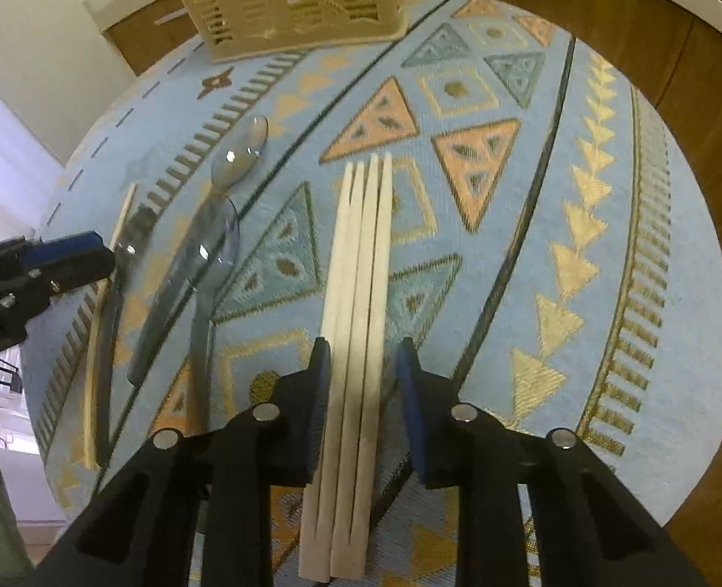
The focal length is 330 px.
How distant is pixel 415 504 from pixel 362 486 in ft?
0.073

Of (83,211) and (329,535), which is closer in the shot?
(329,535)

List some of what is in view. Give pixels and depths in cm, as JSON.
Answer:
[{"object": "chopsticks", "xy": [357, 271], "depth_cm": 14.4}]

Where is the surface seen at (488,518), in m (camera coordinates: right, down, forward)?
(0.021, 0.039, 0.044)

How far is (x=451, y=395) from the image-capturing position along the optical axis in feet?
0.276

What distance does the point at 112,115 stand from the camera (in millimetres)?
254

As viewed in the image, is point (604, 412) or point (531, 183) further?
point (531, 183)

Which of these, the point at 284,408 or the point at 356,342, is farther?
the point at 356,342

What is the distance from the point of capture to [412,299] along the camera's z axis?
0.455 ft

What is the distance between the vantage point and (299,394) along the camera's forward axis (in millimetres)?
87

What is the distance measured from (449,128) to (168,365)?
19.9cm

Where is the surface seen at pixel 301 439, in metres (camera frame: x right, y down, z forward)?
(-0.014, 0.034, 0.072)

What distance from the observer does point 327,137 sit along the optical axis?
177mm

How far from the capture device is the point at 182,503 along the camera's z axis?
5.2cm

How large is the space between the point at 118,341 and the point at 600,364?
251 mm

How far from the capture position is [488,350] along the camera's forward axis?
0.416 ft

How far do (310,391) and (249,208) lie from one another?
117 millimetres

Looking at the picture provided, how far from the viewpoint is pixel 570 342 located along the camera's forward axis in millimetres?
121
